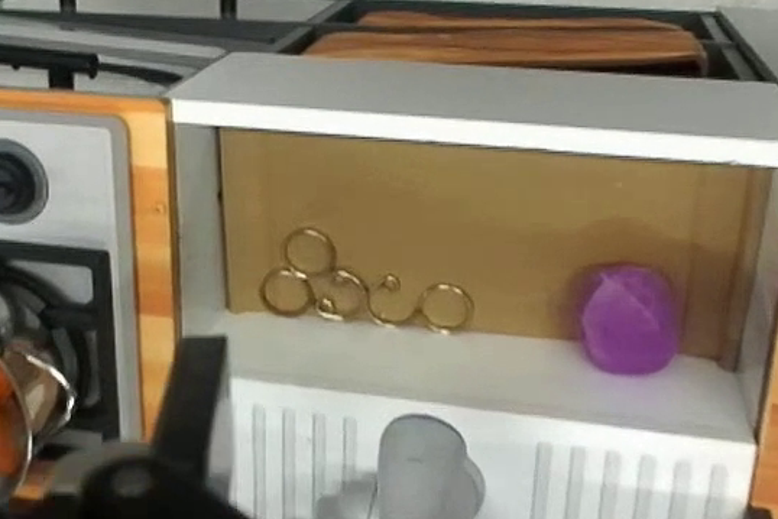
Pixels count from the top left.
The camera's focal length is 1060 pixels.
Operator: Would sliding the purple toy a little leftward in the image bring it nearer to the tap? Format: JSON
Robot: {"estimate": "yes"}
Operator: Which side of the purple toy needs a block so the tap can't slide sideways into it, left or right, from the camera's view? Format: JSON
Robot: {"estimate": "left"}
